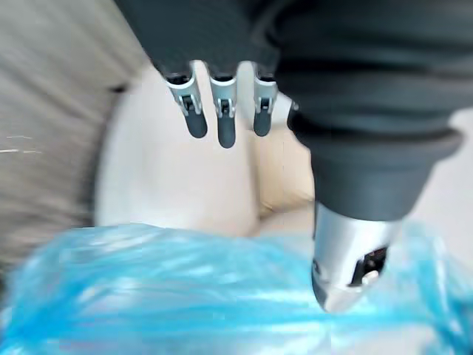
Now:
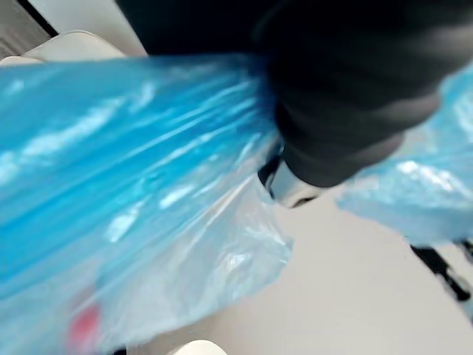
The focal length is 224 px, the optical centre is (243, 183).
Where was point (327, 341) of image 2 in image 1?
out of view
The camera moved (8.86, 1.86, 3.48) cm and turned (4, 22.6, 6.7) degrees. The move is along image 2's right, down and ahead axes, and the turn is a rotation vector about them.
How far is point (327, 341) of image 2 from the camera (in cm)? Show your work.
Match in image 1: out of view, so can't triangulate
Depth ≈ 71.1 cm
